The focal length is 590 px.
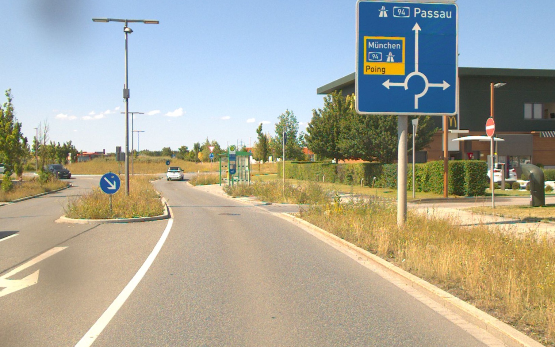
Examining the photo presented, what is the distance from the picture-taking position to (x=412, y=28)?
1409cm

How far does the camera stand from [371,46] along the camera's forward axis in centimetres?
1403

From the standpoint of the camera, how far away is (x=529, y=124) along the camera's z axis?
54.7 metres

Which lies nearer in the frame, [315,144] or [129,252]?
[129,252]

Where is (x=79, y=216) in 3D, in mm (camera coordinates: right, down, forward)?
(-5574, 1136, 16538)

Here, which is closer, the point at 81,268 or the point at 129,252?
the point at 81,268

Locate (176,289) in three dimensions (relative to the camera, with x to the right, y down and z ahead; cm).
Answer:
(-130, 142, 759)

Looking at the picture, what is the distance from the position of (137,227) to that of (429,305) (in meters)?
9.96

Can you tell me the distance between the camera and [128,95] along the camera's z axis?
2303cm

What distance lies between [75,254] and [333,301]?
541 cm

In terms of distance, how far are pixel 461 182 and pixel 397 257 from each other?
1842cm

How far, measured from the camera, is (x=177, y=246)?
11.7 meters

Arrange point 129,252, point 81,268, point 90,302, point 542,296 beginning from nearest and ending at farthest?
1. point 542,296
2. point 90,302
3. point 81,268
4. point 129,252

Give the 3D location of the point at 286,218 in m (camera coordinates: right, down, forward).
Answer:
(0.29, 1.36, 18.63)

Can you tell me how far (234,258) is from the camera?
10159 mm

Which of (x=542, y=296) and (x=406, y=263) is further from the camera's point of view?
(x=406, y=263)

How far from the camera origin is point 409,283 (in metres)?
8.12

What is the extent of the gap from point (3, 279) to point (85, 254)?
2.51 metres

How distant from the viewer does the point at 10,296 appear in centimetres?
717

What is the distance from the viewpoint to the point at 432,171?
28.6 meters

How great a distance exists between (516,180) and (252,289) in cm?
2869

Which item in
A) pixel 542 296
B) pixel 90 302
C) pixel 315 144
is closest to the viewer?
pixel 542 296

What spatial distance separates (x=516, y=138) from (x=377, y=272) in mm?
48726
